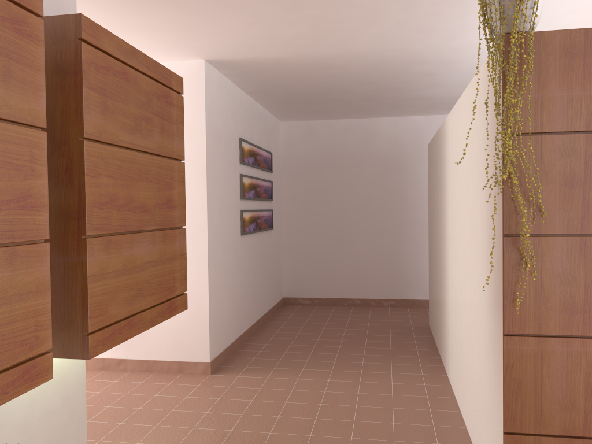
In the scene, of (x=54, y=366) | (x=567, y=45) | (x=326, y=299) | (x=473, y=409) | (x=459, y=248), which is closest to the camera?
(x=567, y=45)

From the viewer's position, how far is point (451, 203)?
3.68 m

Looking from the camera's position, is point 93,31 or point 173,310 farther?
point 173,310

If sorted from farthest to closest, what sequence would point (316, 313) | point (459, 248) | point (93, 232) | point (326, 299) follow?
point (326, 299)
point (316, 313)
point (459, 248)
point (93, 232)

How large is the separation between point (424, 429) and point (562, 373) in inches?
48.3

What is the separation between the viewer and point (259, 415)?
327 cm

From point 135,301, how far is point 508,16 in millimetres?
1864

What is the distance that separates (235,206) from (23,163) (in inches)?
132

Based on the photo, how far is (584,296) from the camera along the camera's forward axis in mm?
2004

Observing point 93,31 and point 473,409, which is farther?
point 473,409

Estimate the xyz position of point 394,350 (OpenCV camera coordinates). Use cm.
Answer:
(91, 118, 473)

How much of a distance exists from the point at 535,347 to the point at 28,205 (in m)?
1.90

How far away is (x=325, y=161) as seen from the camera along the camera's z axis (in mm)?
6890

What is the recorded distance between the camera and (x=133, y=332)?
2105mm

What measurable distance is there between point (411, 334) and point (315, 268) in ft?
6.45

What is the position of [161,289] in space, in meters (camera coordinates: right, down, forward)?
(-0.62, 0.31, 2.37)

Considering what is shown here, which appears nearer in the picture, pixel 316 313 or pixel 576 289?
pixel 576 289

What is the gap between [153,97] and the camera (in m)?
2.30

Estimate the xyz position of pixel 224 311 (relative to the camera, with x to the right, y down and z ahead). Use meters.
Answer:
(-0.63, 0.78, 4.46)

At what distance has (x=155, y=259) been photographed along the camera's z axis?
2311 mm

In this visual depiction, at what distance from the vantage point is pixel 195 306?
13.4 feet

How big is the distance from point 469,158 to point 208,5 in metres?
1.72

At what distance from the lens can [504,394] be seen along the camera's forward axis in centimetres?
207
